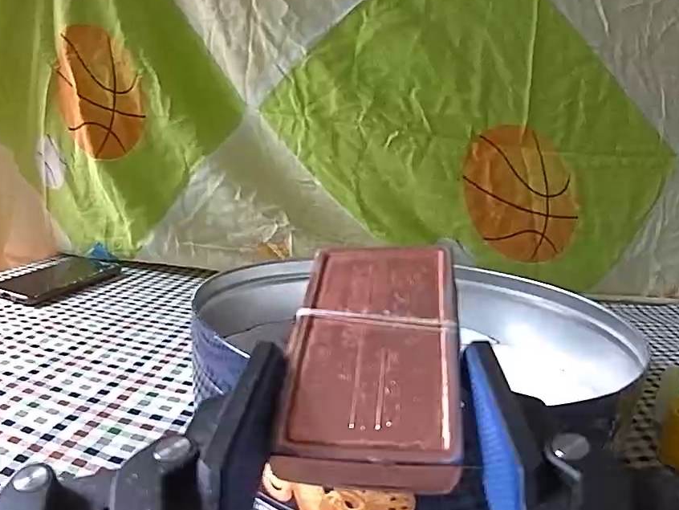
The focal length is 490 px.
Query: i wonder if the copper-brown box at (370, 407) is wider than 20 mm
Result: yes
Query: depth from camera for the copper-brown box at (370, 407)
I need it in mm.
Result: That's 105 mm.
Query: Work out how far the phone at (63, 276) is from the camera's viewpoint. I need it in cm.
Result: Estimated at 44.0 cm.
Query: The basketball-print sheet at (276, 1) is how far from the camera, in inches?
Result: 20.0 in, roughly.
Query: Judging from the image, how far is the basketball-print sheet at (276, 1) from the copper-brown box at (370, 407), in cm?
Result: The distance is about 51.5 cm.
